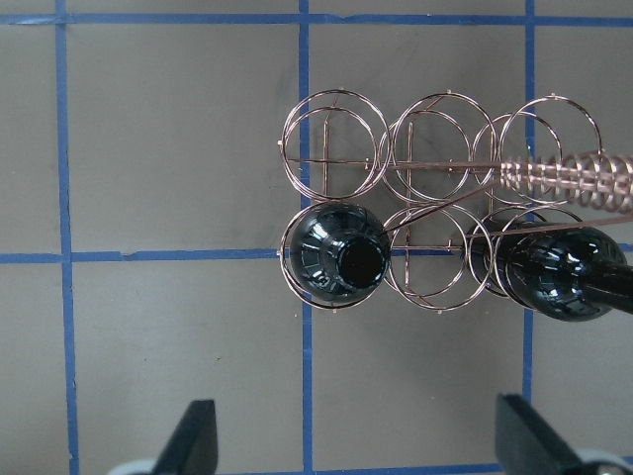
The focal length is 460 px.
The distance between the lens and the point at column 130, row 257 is 18.3 in.
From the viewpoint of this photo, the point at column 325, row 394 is 19.0 in away.
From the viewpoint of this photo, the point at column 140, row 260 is 18.3 in away.
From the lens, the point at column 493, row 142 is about 18.7 in away.
